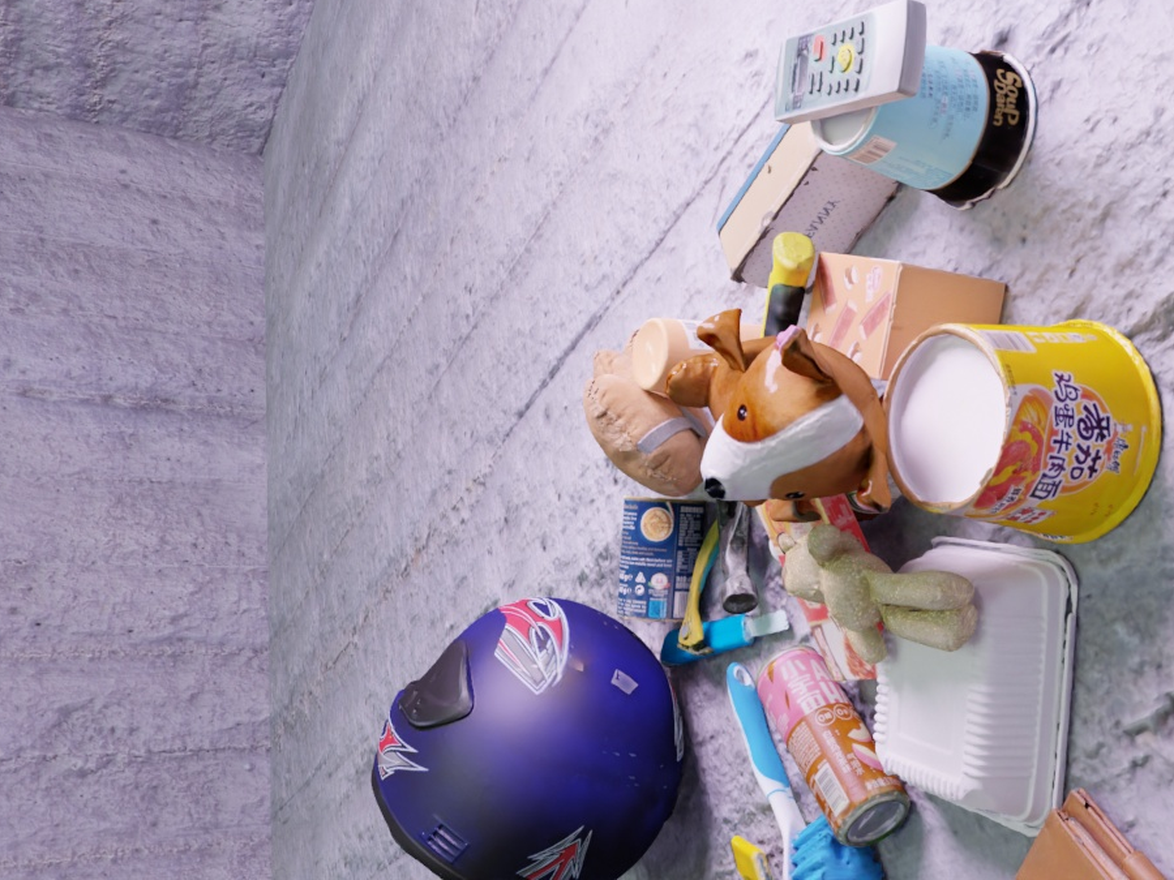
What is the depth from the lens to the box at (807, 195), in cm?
91.5
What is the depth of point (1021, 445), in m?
0.650
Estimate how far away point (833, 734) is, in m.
0.835
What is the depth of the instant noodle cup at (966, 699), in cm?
75.6
